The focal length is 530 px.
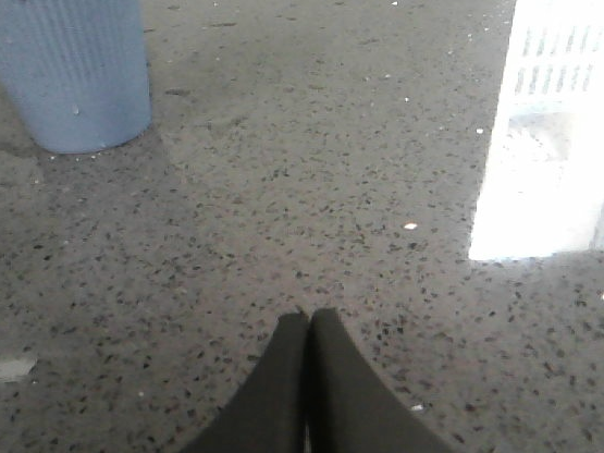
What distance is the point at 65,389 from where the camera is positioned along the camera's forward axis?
0.540 feet

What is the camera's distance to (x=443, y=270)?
19.2cm

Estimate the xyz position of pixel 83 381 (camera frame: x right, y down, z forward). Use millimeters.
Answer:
(-66, 47, 166)

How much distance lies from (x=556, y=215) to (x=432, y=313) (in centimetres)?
8.1

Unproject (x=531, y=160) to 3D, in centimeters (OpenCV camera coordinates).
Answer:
(10.6, -3.1, 24.8)

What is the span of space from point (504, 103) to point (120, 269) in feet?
0.692

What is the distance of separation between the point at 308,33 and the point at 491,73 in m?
0.126

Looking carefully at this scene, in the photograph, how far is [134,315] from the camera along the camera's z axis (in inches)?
7.25

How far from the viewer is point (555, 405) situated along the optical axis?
153 millimetres

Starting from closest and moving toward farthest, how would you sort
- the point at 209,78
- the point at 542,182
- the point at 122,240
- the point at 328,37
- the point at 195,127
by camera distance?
the point at 122,240, the point at 542,182, the point at 195,127, the point at 209,78, the point at 328,37

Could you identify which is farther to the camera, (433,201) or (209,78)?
(209,78)

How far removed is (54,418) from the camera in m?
0.157

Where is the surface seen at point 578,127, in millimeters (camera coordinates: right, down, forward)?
(140, -50, 270)

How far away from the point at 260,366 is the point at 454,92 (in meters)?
0.244

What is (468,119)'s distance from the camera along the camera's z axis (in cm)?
27.3

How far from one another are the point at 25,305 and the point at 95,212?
0.050 metres

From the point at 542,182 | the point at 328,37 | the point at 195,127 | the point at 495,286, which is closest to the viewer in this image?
the point at 495,286

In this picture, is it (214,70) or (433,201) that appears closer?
(433,201)

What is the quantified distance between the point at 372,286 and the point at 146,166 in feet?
0.413

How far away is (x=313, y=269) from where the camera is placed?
194 millimetres

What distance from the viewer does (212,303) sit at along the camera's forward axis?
0.184 metres

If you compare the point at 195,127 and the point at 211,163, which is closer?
the point at 211,163

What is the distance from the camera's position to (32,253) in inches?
8.24
